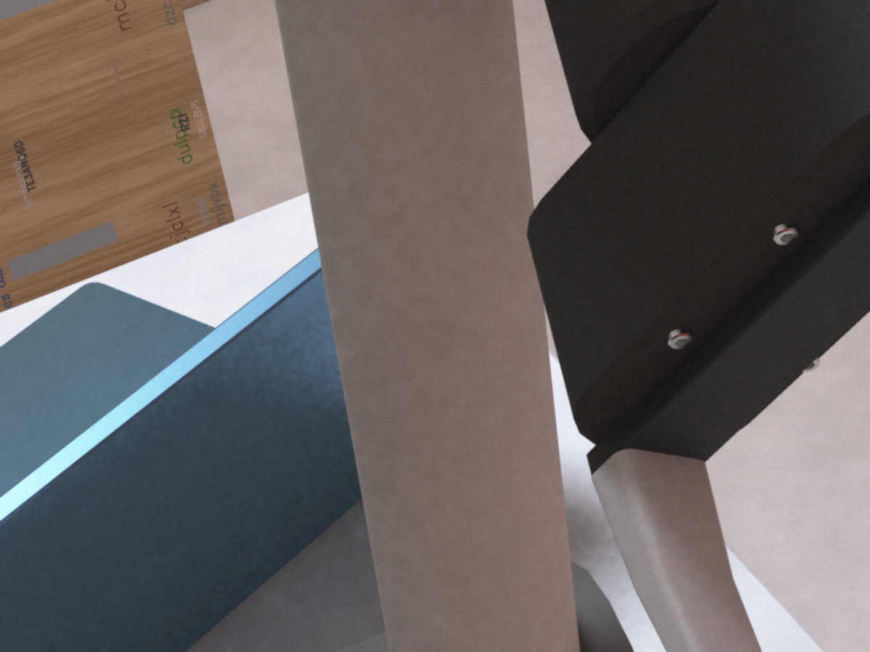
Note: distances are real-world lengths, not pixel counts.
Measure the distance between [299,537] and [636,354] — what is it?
610 millimetres

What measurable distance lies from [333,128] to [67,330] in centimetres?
63.2

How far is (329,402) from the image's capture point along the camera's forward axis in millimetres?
1089

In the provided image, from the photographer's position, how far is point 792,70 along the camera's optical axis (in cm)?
52.7

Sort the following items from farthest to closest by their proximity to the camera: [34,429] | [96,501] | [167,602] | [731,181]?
1. [34,429]
2. [167,602]
3. [96,501]
4. [731,181]

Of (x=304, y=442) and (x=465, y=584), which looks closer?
(x=465, y=584)

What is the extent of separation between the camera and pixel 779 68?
0.530 m

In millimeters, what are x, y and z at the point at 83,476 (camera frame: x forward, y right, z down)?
(947, -113, 48)

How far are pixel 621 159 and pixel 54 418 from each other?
70.8cm

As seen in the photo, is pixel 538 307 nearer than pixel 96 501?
Yes

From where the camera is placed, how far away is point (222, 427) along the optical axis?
1.019 m

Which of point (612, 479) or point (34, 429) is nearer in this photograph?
point (612, 479)

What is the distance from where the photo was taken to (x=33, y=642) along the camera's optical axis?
100.0cm

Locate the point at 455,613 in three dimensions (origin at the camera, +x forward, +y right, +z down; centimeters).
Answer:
(79.9, 0.6, 7.8)

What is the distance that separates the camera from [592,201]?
575mm

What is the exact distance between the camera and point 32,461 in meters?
1.223

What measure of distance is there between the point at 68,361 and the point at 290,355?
0.272 metres

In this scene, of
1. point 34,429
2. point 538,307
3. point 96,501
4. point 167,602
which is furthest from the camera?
point 34,429

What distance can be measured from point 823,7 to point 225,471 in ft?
1.812

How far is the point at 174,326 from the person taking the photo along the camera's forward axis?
50.62 inches

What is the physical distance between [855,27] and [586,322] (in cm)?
8.6

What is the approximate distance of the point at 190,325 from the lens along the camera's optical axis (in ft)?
4.213

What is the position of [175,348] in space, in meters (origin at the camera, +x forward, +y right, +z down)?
(1.272, -0.112, 0.010)
